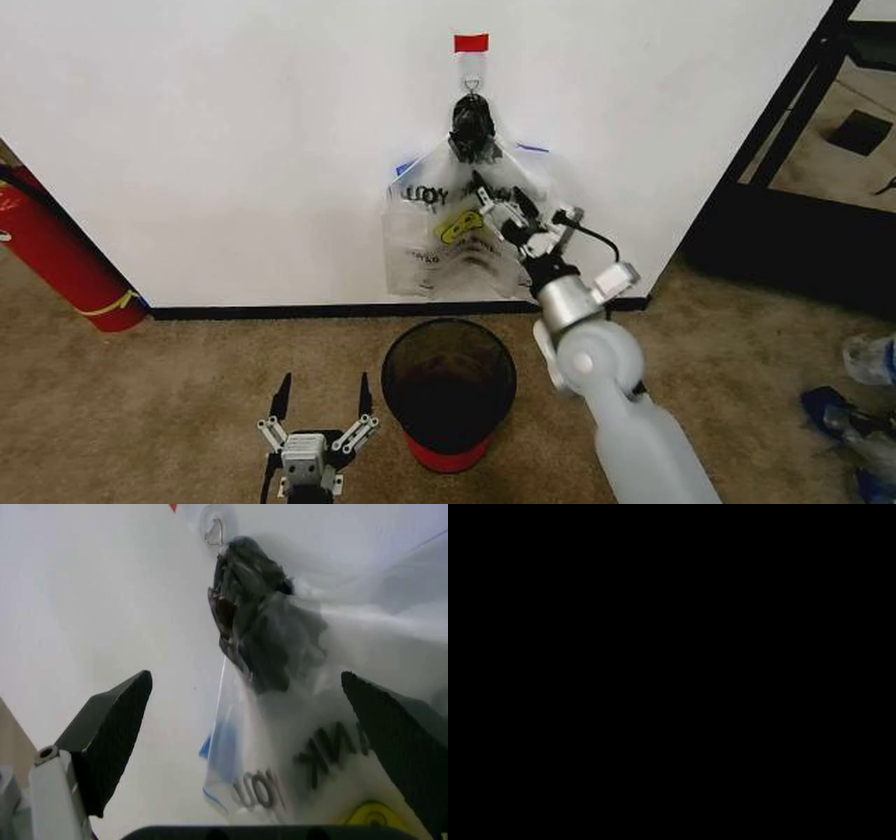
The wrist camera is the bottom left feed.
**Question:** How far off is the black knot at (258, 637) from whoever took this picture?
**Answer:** 184 millimeters

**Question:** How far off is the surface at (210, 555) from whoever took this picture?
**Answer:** 236 millimeters

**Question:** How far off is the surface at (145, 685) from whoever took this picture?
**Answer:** 115 millimeters

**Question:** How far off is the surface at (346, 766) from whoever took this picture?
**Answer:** 209 millimeters

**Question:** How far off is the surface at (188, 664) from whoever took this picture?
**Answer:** 300 millimeters

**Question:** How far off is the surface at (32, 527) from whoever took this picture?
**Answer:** 359 millimeters

